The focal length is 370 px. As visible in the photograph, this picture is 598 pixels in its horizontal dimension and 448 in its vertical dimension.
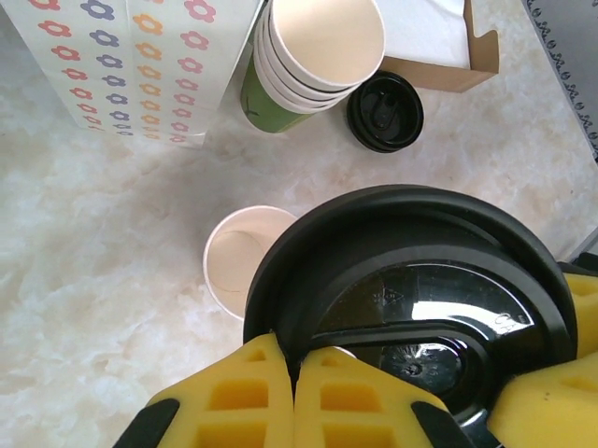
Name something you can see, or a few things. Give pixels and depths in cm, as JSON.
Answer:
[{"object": "loose lid", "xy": [385, 110], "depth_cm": 42.8}, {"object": "cup", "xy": [238, 261], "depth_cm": 37.6}]

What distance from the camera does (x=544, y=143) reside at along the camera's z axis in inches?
21.78

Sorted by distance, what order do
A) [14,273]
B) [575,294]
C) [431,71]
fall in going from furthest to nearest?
1. [431,71]
2. [14,273]
3. [575,294]

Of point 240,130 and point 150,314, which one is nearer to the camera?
point 150,314

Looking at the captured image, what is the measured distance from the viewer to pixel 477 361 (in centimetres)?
9.7

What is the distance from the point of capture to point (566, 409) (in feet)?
0.245

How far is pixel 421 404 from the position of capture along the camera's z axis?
6.3 centimetres

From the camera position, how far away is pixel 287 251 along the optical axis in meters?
0.093

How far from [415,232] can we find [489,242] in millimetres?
25

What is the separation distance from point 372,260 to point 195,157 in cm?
31.8

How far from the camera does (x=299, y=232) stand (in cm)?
9.2

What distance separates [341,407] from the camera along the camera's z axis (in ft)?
0.236

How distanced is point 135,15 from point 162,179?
0.196m

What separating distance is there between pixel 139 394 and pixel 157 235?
0.480 feet

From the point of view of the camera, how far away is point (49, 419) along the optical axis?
308mm

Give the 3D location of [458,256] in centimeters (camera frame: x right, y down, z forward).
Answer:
(3.8, 0.7, 8.4)

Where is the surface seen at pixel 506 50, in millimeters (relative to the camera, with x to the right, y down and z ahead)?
(318, -262, 540)

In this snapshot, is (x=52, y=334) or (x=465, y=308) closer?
(x=465, y=308)
